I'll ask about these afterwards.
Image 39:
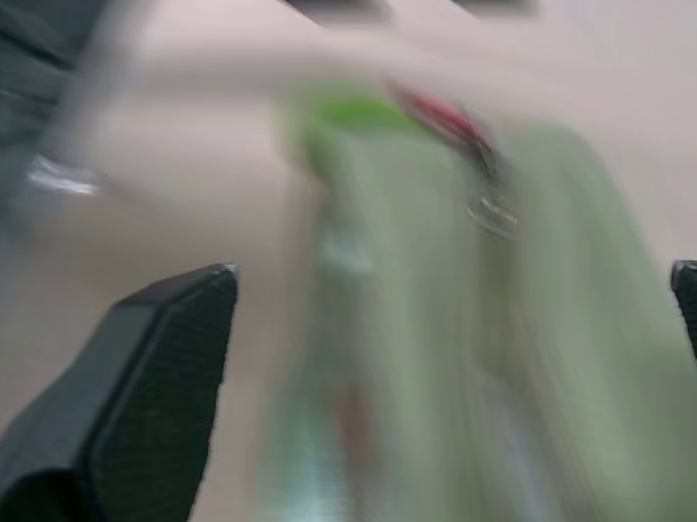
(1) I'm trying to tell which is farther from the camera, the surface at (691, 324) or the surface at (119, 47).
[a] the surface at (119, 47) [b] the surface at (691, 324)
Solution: a
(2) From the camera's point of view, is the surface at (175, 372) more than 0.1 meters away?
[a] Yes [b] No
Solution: b
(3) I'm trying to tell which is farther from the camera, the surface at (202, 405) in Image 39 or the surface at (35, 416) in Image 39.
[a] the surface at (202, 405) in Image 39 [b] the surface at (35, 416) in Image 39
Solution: a
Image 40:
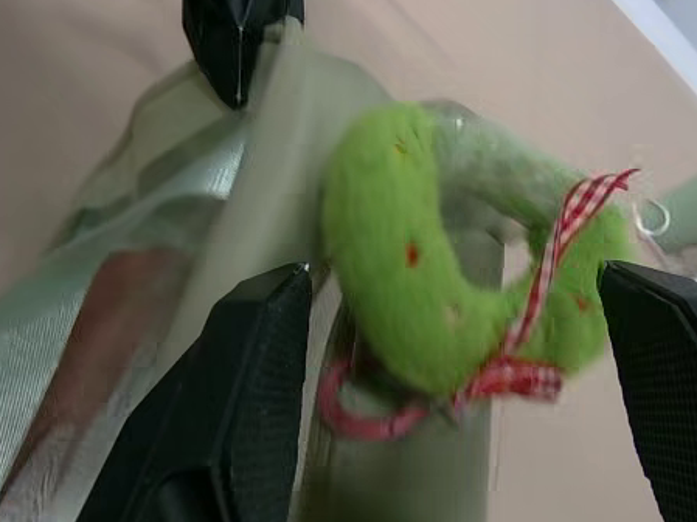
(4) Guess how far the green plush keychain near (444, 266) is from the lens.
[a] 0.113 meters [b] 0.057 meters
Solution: a
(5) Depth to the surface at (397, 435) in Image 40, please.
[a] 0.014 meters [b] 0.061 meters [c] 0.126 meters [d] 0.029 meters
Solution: c
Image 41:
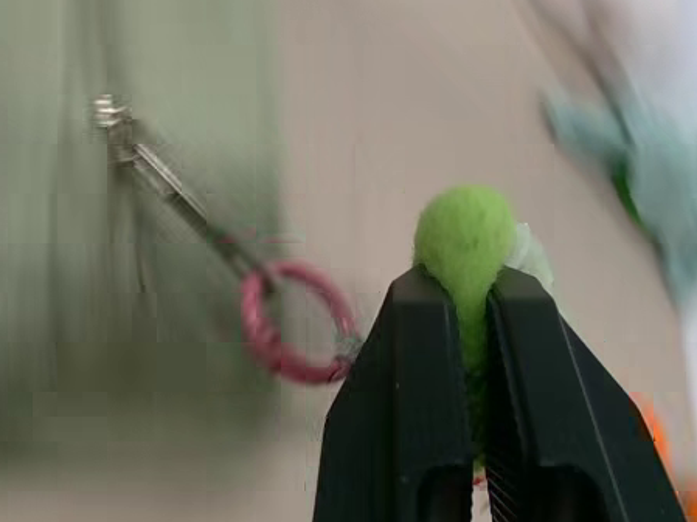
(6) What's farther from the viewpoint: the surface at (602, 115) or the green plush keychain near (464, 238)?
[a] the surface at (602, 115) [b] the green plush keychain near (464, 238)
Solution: a
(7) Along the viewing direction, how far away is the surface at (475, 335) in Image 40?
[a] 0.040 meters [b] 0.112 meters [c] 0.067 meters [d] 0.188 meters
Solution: b
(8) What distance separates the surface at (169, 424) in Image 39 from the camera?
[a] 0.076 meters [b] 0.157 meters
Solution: a
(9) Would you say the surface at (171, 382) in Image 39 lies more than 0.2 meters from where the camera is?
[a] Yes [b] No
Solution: b
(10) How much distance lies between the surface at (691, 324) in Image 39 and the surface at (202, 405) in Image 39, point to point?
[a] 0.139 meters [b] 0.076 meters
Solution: b
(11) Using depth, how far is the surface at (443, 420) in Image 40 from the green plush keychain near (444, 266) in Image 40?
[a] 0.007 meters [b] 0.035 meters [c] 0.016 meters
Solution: b
